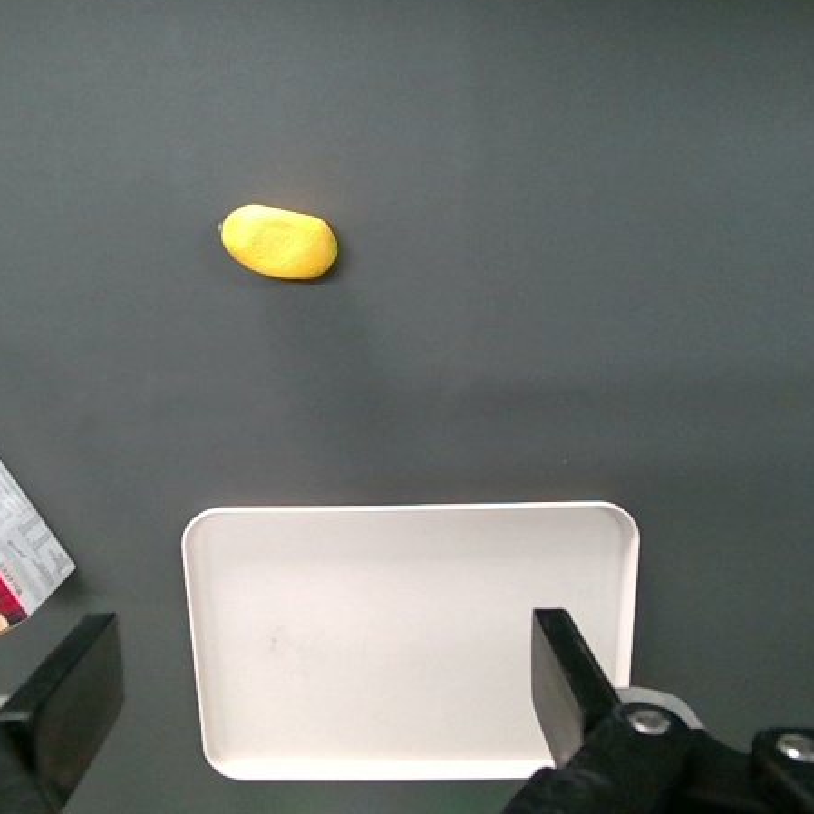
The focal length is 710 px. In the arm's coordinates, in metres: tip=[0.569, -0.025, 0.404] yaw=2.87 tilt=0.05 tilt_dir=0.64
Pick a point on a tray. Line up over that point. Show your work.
Tray: pixel (405, 577)
Going straight down, the gripper lands at: (370, 350)
Error right in the picture: about 0.026 m
Error up in the picture: about -0.193 m
Picture right, in the arm's axes = (cos(yaw), sin(yaw)) = (cos(2.87), sin(2.87)) = (-0.963, 0.268)
Picture up, in the arm's axes = (-sin(yaw), cos(yaw)) = (-0.268, -0.963)
Move = error right * picture right + error up * picture up = 0.026 * (-0.963, 0.268) + (-0.193) * (-0.268, -0.963) = (0.027, 0.193) m
New position = tip + move = (0.569, -0.025) + (0.027, 0.193) = (0.596, 0.168) m
Length of the move = sqrt(0.027^2 + 0.193^2) = 0.195 m
Lined up before the move (within 0.02 m)? 0.195 >= 0.02, so no
